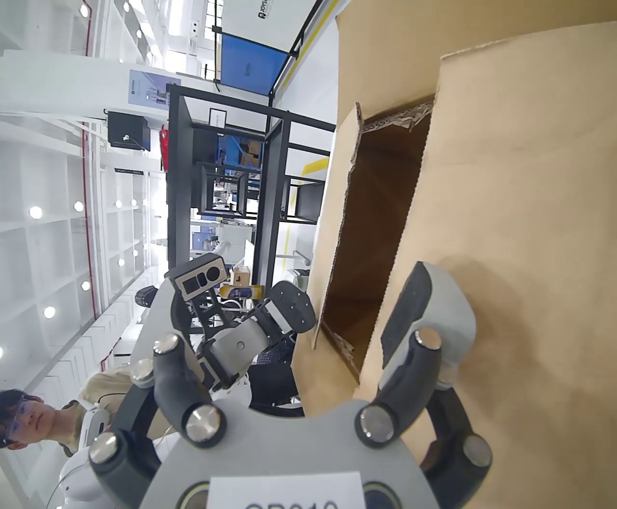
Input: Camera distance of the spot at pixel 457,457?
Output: Its depth is about 6.3 cm.
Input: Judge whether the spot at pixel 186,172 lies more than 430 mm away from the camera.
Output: Yep
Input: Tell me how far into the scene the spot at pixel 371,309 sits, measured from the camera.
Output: 35.6 cm.
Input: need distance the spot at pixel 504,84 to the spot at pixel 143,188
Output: About 570.8 cm.
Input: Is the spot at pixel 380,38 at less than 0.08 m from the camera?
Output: Nope
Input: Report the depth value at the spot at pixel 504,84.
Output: It's roughly 10.0 cm from the lens.
